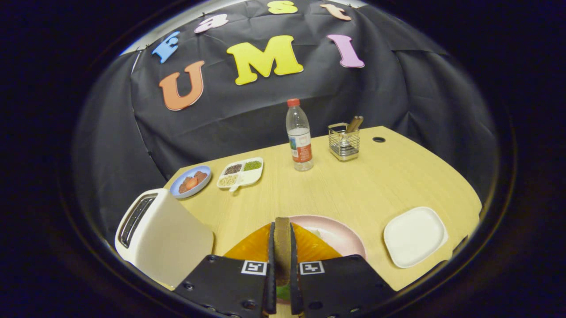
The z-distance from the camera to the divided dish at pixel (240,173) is 45.7 centimeters.
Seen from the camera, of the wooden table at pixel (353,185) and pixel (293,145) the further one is pixel (293,145).
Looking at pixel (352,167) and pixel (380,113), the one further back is pixel (380,113).
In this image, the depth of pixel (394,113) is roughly 68.7 centimeters.
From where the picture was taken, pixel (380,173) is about 34.6 centimeters away.
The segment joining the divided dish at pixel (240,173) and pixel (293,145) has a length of 20.7 centimeters.
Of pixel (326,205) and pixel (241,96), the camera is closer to pixel (326,205).
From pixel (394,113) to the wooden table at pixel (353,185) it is 78.8 centimeters.
